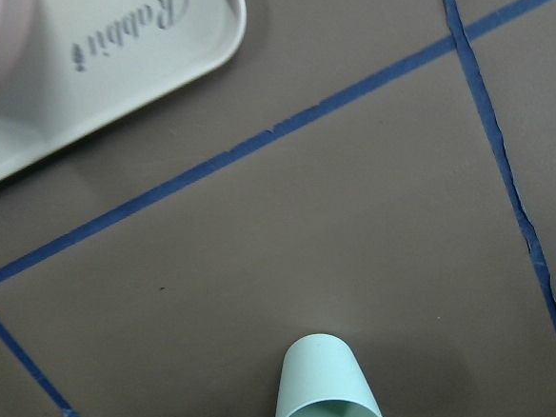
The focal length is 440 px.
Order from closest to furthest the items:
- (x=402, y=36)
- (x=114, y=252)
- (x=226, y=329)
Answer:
1. (x=402, y=36)
2. (x=114, y=252)
3. (x=226, y=329)

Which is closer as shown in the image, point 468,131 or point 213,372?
point 468,131

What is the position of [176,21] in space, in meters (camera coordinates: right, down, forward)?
(-0.064, -0.117, 0.278)

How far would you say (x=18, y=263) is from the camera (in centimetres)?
33.3

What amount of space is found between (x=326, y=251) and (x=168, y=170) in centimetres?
13.0

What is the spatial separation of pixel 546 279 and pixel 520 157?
4.02 inches

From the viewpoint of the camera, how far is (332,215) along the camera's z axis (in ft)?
1.063

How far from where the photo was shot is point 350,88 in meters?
0.295

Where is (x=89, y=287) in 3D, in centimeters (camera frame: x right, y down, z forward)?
(-14.6, 6.2, 34.0)

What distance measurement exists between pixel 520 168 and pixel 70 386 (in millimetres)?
394

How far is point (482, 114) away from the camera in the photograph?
302 mm

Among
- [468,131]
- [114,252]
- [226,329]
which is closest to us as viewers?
[468,131]

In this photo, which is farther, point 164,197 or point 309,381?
point 164,197

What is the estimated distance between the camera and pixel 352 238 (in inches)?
13.00

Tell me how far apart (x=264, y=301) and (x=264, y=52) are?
0.602ft

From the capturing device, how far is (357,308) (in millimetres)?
350

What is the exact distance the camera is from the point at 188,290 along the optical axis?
13.49 inches

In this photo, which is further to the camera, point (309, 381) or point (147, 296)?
point (147, 296)

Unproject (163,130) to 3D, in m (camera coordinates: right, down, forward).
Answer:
(-0.079, -0.053, 0.302)

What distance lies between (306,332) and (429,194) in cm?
14.5

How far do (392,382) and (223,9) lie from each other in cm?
31.6

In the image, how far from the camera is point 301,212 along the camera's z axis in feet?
1.059

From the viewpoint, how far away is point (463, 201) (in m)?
0.322
